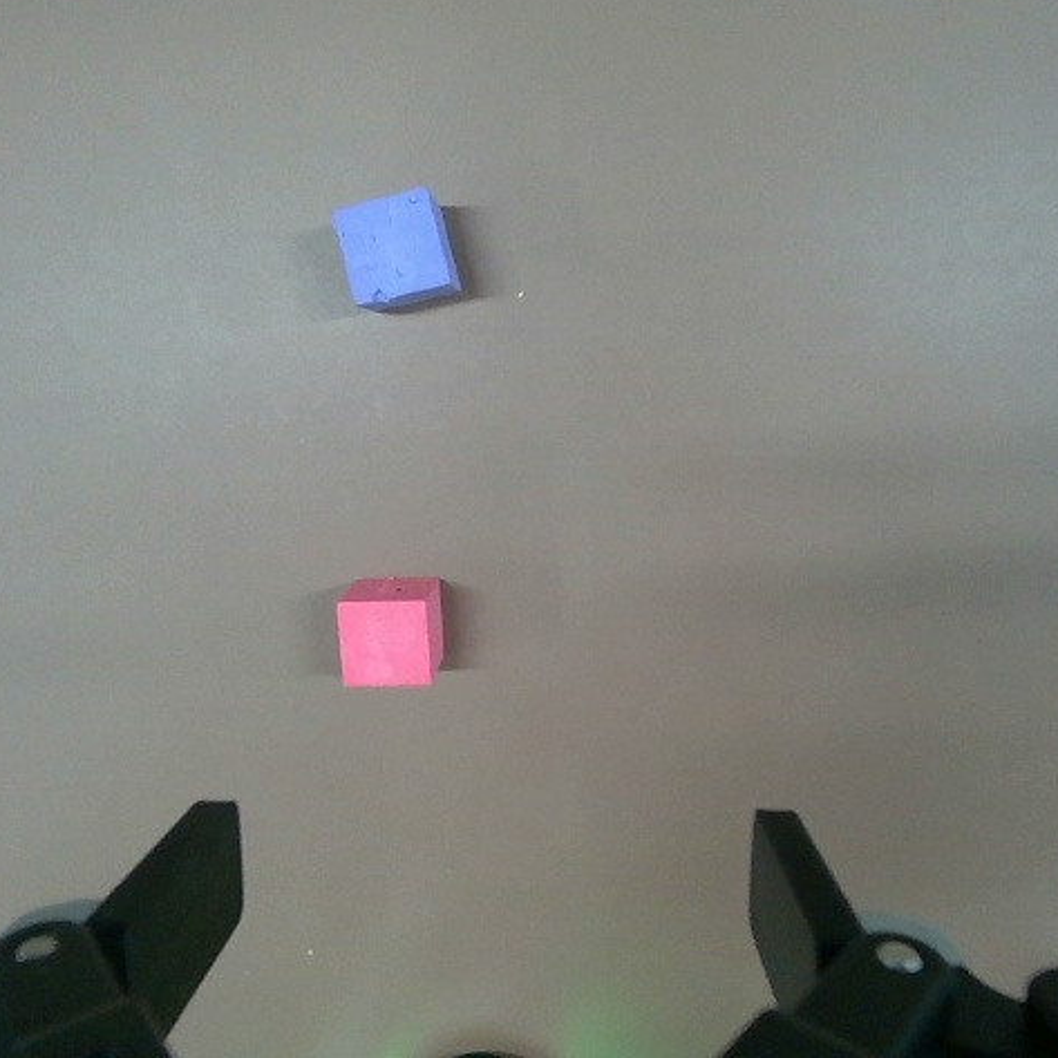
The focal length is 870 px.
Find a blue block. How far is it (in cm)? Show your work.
Position in the image: (394, 240)
Edges: (382, 197), (410, 303)
Size in the image = sqrt((410 - 382)^2 + (303 - 197)^2) = 110 px
Real size: about 6.4 cm
Distance from the camera = focal length * real size / size in the image = 870 * 6.4 / 110 = 50.6 cm
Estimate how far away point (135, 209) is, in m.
0.58
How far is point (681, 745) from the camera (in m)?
0.65
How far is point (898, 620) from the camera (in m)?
0.63
